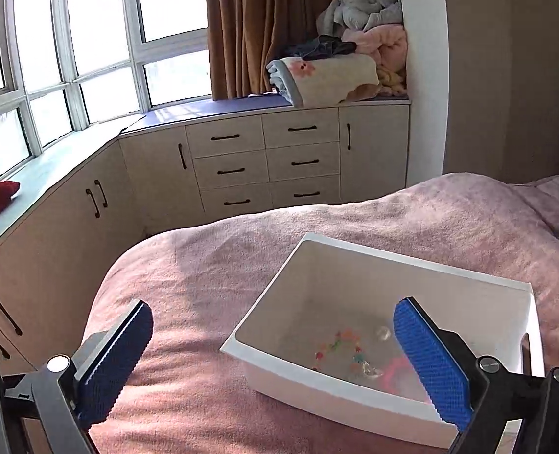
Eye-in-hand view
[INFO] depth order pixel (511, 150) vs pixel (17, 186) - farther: pixel (511, 150)
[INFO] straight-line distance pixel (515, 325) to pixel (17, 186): 1317 millimetres
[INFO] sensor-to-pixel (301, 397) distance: 244 millimetres
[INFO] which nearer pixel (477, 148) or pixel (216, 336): pixel (216, 336)
